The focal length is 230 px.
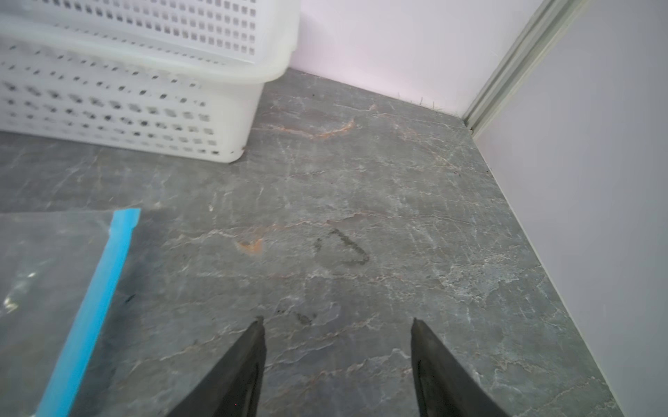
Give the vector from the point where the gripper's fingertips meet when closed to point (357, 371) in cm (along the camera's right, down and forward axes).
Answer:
(1.4, 5.5, 6.0)

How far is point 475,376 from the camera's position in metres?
0.17

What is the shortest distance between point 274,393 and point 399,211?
180 mm

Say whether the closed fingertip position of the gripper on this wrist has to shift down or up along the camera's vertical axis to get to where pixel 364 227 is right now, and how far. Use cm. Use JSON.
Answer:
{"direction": "up", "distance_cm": 2.6}

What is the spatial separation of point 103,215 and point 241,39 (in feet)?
0.86

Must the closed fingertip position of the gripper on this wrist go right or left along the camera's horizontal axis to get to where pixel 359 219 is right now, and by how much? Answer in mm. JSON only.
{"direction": "right", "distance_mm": 22}

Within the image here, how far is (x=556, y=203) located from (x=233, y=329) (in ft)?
1.29

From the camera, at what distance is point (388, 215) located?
24.4cm

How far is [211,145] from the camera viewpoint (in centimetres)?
19.5

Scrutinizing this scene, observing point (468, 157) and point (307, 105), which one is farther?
point (468, 157)

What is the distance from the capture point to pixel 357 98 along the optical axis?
0.37 metres

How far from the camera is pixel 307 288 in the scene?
0.18 metres

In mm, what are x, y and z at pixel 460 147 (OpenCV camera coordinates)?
(193, -78, 370)

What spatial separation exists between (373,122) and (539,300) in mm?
269

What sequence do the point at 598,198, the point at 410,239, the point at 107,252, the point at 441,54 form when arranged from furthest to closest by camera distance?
the point at 441,54 > the point at 598,198 > the point at 410,239 > the point at 107,252

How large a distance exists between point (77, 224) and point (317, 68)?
1.207 feet

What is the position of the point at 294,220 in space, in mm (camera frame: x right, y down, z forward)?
(-39, 17, 209)

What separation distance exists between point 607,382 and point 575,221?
0.525 feet

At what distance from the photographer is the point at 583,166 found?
11.26 inches

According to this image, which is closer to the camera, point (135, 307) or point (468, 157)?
point (135, 307)

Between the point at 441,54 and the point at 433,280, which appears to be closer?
the point at 433,280

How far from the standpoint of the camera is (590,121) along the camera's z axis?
28.8 cm

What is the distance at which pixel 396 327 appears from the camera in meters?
0.18

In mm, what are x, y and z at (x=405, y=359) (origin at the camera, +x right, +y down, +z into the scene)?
(48, 106, 166)

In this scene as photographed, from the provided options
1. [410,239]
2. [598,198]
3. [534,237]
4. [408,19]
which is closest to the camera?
[410,239]

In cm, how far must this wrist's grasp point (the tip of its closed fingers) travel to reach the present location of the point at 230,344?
8.9

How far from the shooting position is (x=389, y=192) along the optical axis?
0.26m
